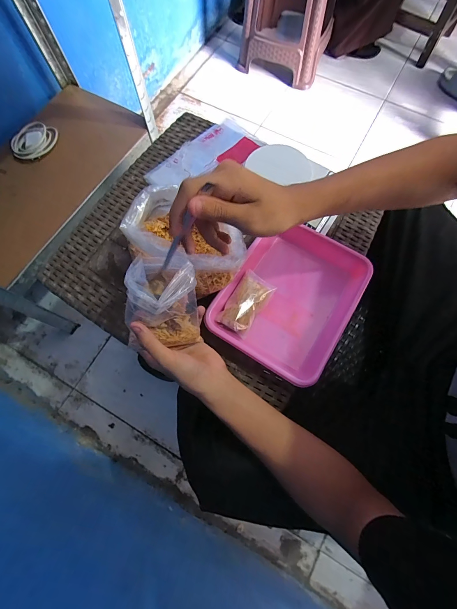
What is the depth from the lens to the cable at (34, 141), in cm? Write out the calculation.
Edge pixels: (10, 141), (57, 141)
Real size across the line of sight: about 12.0 cm
Apparent size = 57 - 10 = 47 px
Focal length: about 270 px
Depth = focal length * real size / apparent size = 270 * 12.0 / 47 = 68.9 cm
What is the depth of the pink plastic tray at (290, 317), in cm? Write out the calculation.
Edge pixels: (325, 235), (257, 362)
Real size across the line of sight: about 22.0 cm
Apparent size = sqrt((325 - 257)^2 + (362 - 235)^2) = 144 px
Depth = focal length * real size / apparent size = 270 * 22.0 / 144 = 41.2 cm
